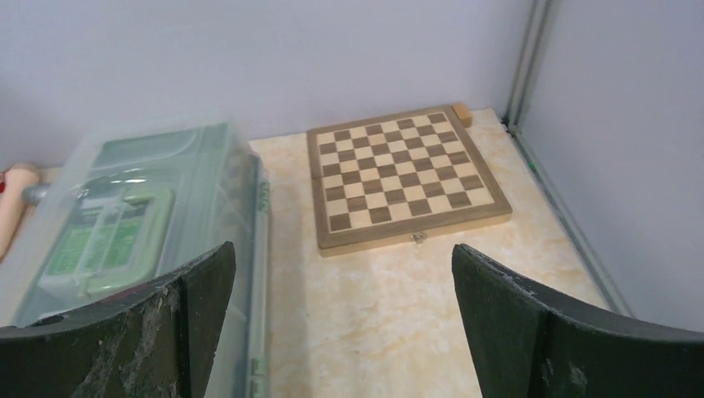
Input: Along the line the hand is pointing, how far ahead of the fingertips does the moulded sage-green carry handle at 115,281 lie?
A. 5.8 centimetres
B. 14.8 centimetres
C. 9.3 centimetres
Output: A
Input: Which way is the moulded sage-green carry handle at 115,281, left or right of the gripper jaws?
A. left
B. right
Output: A
